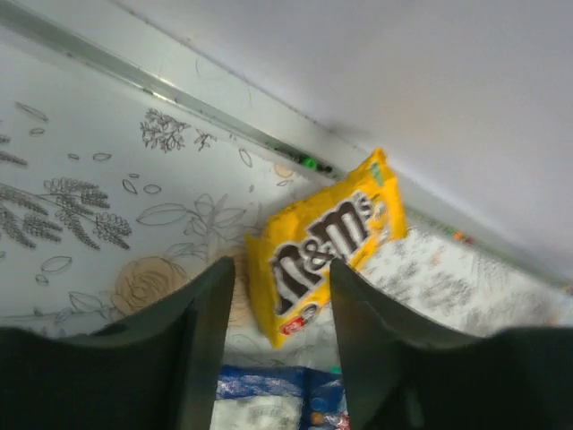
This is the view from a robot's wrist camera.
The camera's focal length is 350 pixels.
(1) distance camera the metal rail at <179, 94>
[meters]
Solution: 0.160 metres
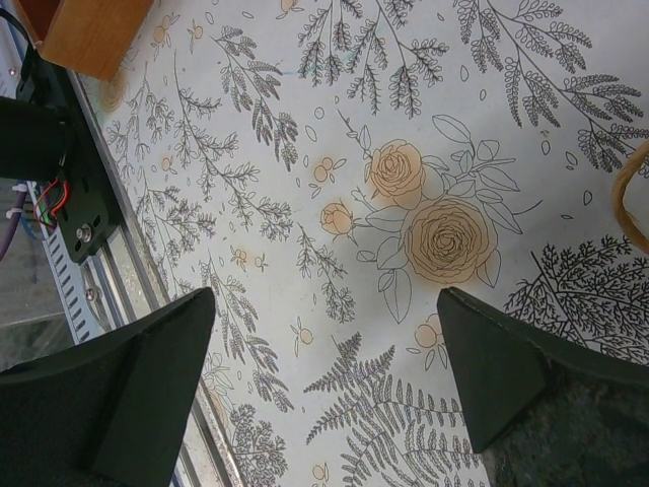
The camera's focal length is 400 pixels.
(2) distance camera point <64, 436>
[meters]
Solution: 0.066 metres
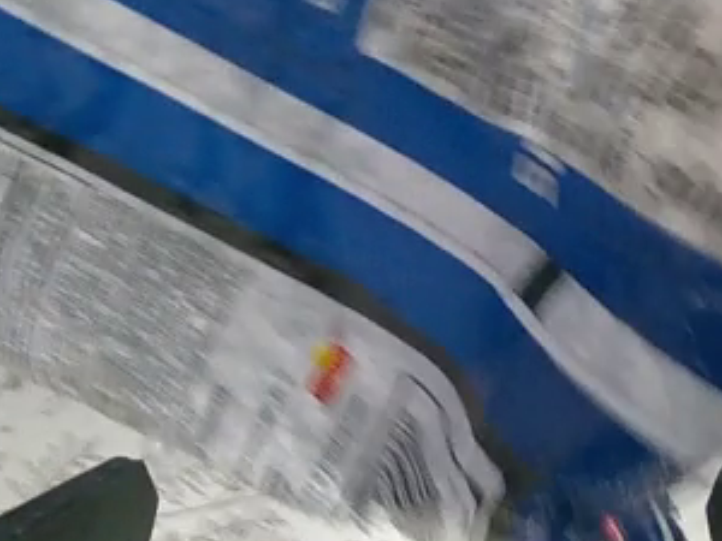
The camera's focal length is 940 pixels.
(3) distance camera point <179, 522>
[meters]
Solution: 0.253 metres
